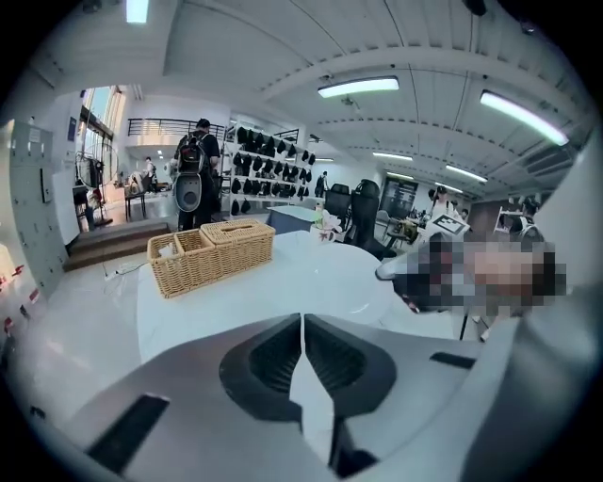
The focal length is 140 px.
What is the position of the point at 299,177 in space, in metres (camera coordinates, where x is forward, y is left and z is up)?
(3.176, 0.022, 1.584)

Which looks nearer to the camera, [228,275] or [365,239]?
[228,275]

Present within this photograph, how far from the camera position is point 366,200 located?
1.297 meters

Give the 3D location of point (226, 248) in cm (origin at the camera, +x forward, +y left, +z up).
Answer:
(29.9, 16.6, -0.9)

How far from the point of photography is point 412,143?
106.93 inches

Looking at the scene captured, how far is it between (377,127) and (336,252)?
13.184 ft

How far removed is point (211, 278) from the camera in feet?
0.954

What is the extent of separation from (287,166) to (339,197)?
4.341 feet

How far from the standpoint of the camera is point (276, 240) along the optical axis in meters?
0.577

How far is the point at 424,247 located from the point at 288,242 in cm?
46.8

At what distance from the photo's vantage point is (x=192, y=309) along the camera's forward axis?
0.217 m

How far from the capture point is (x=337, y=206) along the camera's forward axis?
2.524m

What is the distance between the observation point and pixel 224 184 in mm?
2439

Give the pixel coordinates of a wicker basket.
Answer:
(209, 252)

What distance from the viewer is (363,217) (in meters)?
1.394

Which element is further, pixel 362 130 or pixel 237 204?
pixel 362 130

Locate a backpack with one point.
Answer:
(193, 183)

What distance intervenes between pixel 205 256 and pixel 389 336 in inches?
12.64

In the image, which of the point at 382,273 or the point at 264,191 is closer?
the point at 382,273
